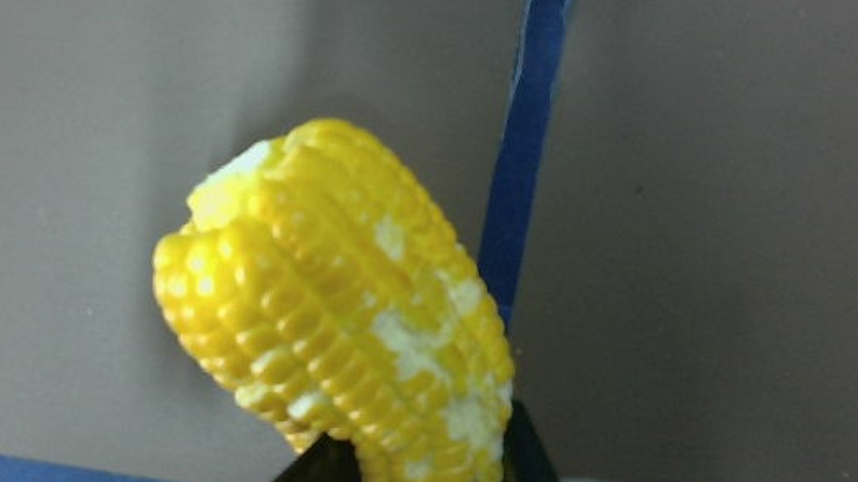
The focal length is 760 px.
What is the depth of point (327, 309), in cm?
12.5
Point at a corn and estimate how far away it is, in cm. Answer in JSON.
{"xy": [317, 282], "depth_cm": 12.5}
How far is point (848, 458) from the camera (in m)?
0.180
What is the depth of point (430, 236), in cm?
14.0
